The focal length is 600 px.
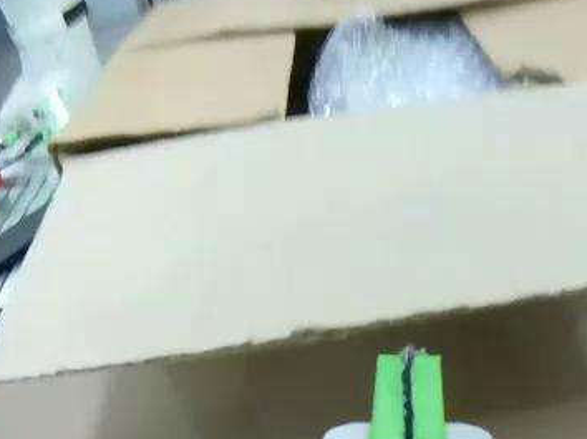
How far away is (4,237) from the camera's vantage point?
0.673 meters

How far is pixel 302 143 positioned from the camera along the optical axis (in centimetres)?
24.5

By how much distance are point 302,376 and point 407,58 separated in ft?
0.630

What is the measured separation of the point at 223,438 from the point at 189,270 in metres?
0.101

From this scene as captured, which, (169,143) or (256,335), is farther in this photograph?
(169,143)

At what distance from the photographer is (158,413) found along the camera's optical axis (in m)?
0.274

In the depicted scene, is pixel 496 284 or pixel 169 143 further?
pixel 169 143

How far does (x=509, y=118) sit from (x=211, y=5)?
10.97 inches

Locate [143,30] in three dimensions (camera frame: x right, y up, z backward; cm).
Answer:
(-11.2, 13.6, -40.8)

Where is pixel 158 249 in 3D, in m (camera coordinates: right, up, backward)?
(-0.049, -0.011, -0.211)

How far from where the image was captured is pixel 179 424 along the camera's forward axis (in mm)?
267

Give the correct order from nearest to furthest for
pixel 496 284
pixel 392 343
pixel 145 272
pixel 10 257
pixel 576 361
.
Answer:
pixel 496 284, pixel 145 272, pixel 576 361, pixel 392 343, pixel 10 257

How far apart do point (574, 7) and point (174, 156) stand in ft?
0.851

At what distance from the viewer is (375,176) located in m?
0.218

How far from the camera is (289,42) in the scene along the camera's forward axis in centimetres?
34.6

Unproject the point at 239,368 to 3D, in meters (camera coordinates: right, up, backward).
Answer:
(-0.028, -0.074, -0.288)

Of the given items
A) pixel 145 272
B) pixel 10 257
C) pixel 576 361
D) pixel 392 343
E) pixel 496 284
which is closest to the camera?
pixel 496 284

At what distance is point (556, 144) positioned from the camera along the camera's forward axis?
0.211 m

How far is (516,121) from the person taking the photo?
0.230 m

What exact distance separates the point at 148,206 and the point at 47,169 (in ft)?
2.105

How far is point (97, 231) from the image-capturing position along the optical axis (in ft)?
0.751

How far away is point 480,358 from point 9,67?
4.176 meters

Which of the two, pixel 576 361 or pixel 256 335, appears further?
pixel 576 361
